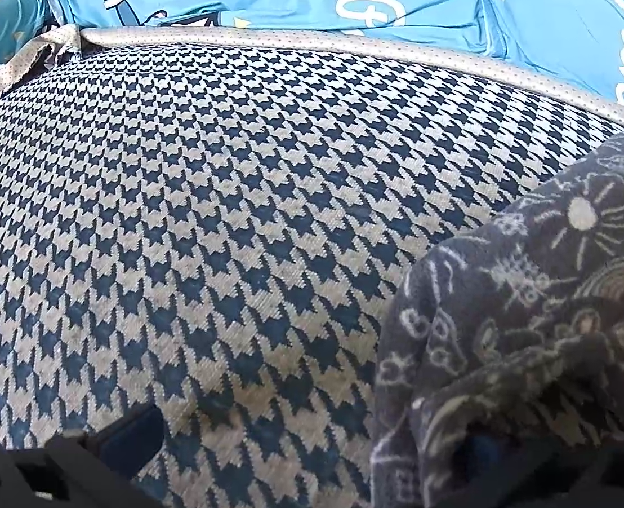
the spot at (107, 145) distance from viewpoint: 12.6 in
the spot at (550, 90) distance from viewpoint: 13.1 in
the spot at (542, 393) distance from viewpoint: 6.0 in
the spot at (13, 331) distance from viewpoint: 7.4 in
